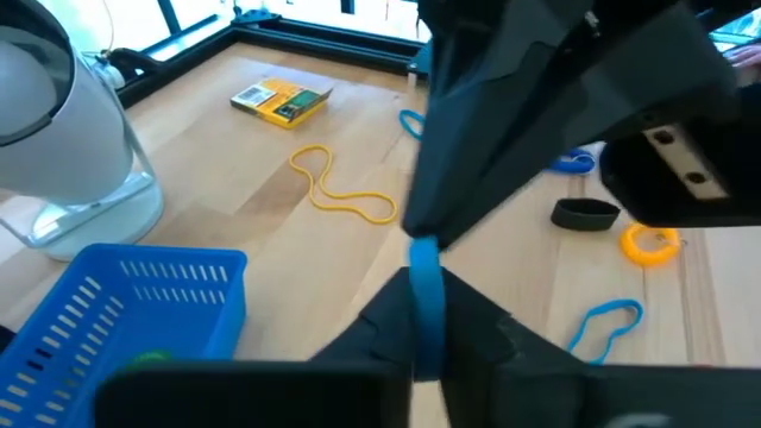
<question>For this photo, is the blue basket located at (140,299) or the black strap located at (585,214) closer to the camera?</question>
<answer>It looks like the blue basket is nearer.</answer>
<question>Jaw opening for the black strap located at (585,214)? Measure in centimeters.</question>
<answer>Just about 3.0 centimeters.</answer>
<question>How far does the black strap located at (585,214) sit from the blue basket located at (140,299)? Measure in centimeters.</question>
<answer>Around 36.8 centimeters.</answer>
